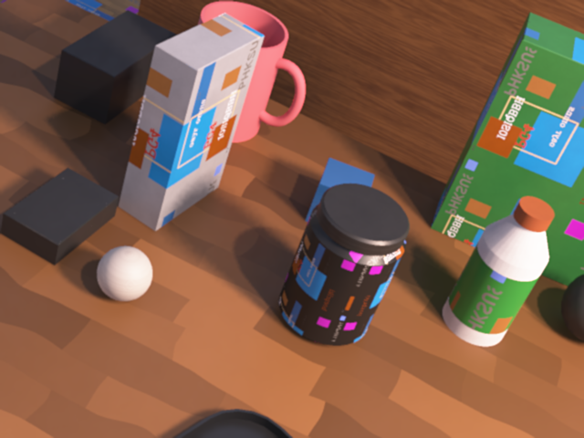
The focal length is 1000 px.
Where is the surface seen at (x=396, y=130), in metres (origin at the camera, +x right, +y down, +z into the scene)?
(0.147, -0.124, 1.410)

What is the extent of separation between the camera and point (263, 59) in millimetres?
943

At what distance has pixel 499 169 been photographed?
92.5cm

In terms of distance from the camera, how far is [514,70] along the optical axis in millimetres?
869

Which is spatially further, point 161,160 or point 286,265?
point 286,265

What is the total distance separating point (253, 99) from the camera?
0.971 metres

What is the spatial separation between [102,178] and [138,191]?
6.1 centimetres

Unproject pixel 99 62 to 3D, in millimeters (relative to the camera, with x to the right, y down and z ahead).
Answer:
(-179, -146, 937)

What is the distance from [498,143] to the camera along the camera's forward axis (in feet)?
2.989

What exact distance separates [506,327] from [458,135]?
1.814 ft

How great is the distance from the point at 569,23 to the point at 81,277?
73.7 centimetres

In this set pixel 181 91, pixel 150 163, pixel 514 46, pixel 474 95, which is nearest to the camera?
pixel 181 91

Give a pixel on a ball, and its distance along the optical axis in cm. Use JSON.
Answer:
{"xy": [124, 273], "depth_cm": 76.2}

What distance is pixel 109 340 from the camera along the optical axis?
75.4 cm

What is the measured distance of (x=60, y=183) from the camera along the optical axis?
84.0 cm

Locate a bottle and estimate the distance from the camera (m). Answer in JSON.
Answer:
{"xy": [500, 274], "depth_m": 0.822}

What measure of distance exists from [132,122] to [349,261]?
1.061 ft

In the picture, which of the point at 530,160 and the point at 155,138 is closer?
the point at 155,138

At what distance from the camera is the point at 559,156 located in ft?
2.955
